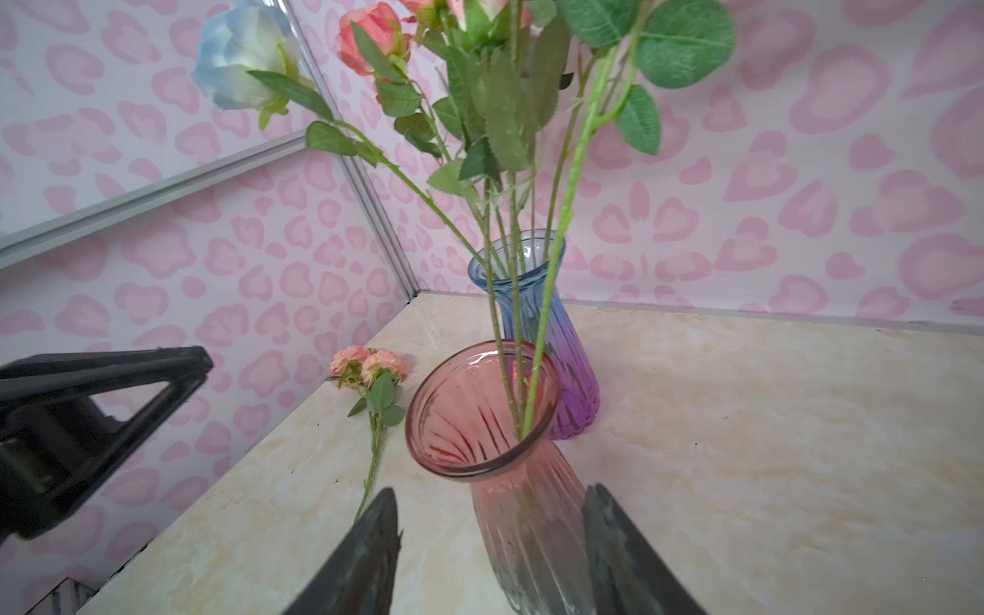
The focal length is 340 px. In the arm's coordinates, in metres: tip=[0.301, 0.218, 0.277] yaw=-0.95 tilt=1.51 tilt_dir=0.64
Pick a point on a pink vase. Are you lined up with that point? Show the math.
Pink vase: pixel (528, 490)
Spot straight below the gripper: below the image
Error right in the image ≈ -0.010 m
Error up in the image ≈ 0.075 m
Image right, in the arm's axes = (cos(yaw), sin(yaw)) = (cos(-0.95), sin(-0.95)) = (0.582, -0.813)
Image up, in the arm's axes = (-sin(yaw), cos(yaw)) = (0.813, 0.582)
Move = error right · image right + error up · image up = -0.010 · (0.582, -0.813) + 0.075 · (0.813, 0.582) = (0.055, 0.052) m
Target = tip + move = (0.301, 0.218) + (0.055, 0.052) = (0.356, 0.270) m
Length of the move = √(0.055² + 0.052²) = 0.076 m
Lined up (within 0.02 m)? 0.076 ≥ 0.02, so no
